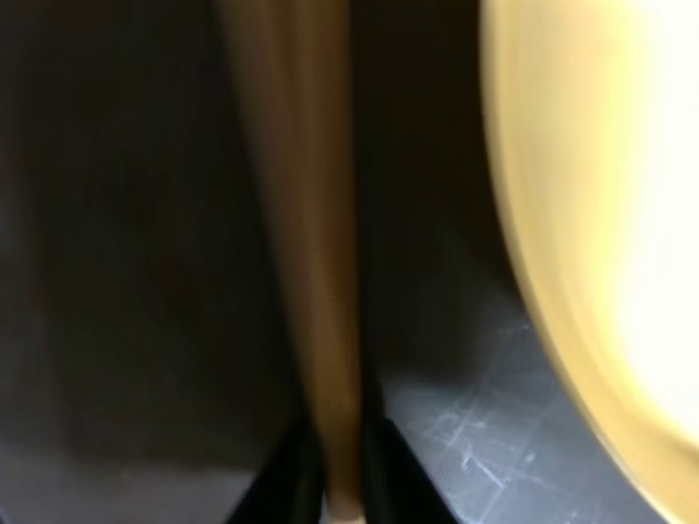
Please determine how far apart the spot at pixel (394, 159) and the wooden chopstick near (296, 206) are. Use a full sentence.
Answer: The 3D distance between the spot at pixel (394, 159) and the wooden chopstick near (296, 206) comes to 16 mm.
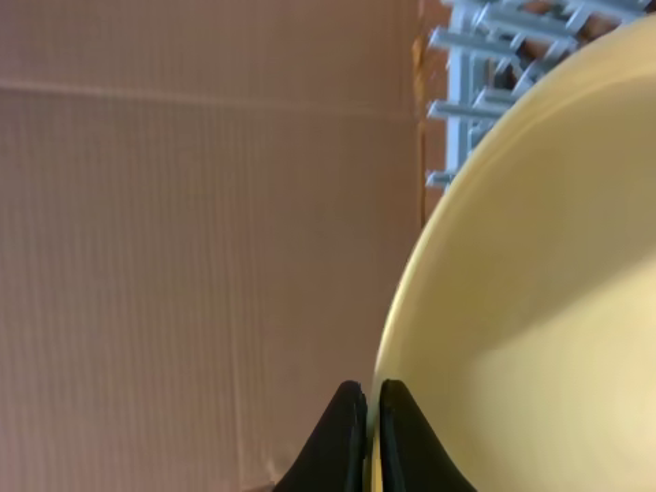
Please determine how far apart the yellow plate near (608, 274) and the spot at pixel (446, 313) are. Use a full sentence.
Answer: The 3D distance between the yellow plate near (608, 274) and the spot at pixel (446, 313) comes to 44 mm.
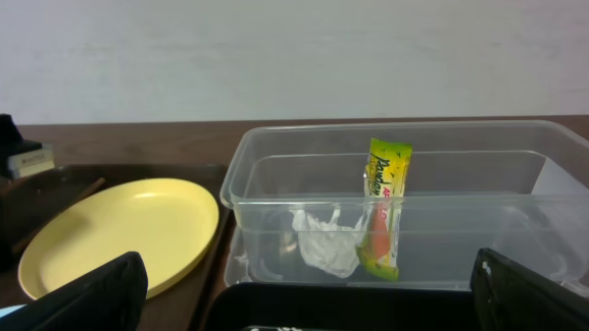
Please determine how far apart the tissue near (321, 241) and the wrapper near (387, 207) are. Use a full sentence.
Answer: The 3D distance between the tissue near (321, 241) and the wrapper near (387, 207) comes to 61 mm.
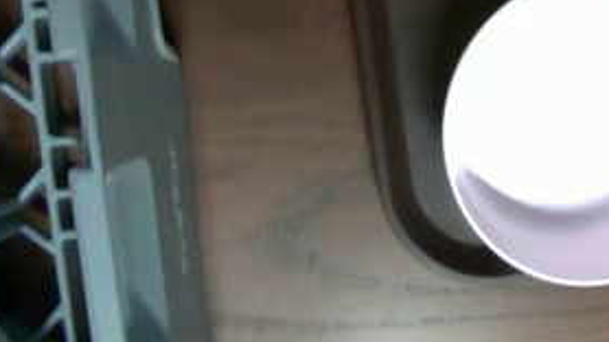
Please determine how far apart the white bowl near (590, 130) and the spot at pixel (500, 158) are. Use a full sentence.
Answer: The 3D distance between the white bowl near (590, 130) and the spot at pixel (500, 158) comes to 42 mm.
